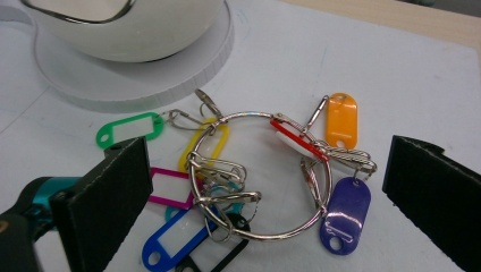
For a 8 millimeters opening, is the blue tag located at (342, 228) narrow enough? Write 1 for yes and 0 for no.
0
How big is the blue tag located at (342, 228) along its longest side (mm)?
46 millimeters
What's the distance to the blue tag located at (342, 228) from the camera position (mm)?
140 millimeters
